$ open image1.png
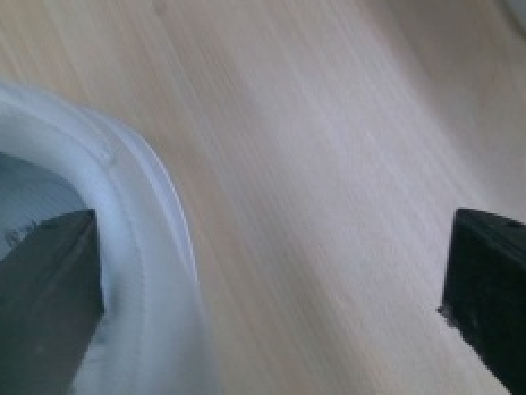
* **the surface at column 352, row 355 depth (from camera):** 18.1 centimeters
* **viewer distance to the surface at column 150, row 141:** 19.1 centimeters
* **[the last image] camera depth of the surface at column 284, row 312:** 18.3 centimeters
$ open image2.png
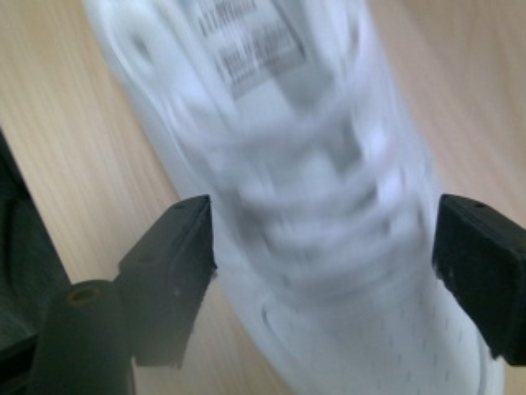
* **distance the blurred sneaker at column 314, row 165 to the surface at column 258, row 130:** 2.9 centimeters
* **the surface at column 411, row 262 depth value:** 16.7 centimeters
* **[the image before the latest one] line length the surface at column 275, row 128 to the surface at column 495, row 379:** 12.1 centimeters
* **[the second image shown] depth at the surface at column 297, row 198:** 16.2 centimeters
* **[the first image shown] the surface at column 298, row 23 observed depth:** 19.6 centimeters
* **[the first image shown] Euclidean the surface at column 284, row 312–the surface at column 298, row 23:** 11.2 centimeters
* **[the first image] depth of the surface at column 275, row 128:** 19.1 centimeters
